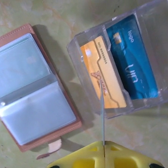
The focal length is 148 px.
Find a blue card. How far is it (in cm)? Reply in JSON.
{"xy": [132, 64], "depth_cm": 16.6}
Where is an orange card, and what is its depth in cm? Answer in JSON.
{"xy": [112, 90], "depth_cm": 17.7}
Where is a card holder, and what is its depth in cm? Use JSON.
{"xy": [25, 90], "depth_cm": 20.1}
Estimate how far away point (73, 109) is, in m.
0.215
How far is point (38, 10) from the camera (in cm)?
19.3
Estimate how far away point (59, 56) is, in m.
0.205
